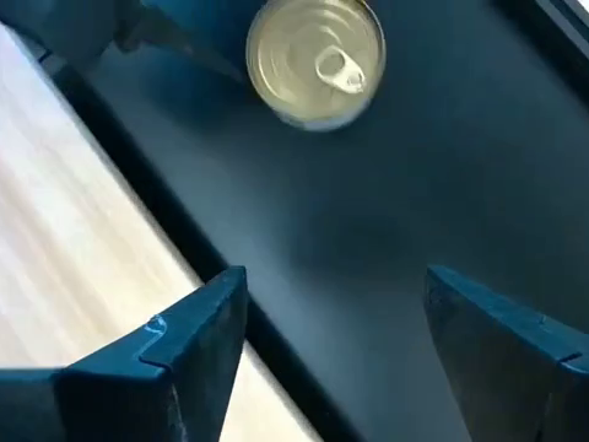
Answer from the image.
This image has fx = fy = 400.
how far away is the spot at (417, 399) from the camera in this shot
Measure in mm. 271
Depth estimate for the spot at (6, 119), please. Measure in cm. 26.1
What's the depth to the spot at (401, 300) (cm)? 27.4
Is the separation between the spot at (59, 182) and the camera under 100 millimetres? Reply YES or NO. NO
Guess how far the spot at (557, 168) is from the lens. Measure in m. 0.265
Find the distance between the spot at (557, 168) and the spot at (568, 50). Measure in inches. 3.1
